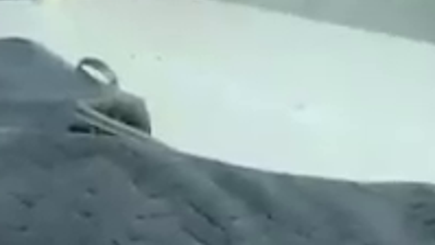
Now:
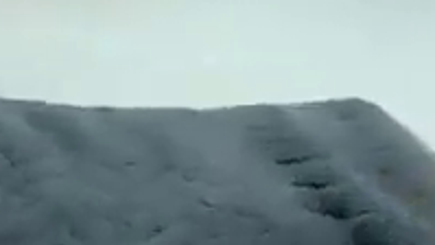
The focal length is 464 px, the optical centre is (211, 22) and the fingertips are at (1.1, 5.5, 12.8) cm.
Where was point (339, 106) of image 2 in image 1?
out of view
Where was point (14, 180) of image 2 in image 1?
[216, 241]
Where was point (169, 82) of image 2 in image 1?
[292, 135]
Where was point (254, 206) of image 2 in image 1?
out of view
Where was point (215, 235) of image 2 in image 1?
out of view
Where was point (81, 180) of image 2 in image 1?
[273, 243]
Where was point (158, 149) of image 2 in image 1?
[336, 219]
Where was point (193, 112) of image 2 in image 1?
[358, 185]
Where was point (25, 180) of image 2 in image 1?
[226, 241]
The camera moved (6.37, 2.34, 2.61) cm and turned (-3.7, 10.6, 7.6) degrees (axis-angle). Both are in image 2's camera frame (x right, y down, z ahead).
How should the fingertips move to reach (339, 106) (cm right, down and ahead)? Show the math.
In image 1: out of view, so can't triangulate
Depth by eye ≈ 27.0 cm
Right of the camera ≈ 7.7 cm
Down from the camera ≈ 5.0 cm
Offset = (right, down, depth) - fingertips = (7.7, 5.0, 27.0) - (1.1, 5.5, 12.8) = (6.6, -0.5, 14.2) cm
Between the fingers? no
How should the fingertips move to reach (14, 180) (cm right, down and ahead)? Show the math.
In image 1: (216, 241)
Lens distortion: too large to triangulate
Depth by eye ≈ 18.4 cm
Right of the camera ≈ -8.8 cm
Down from the camera ≈ 7.0 cm
Offset = (right, down, depth) - fingertips = (-8.8, 7.0, 18.4) - (1.1, 5.5, 12.8) = (-9.9, 1.5, 5.6) cm
Between the fingers? no
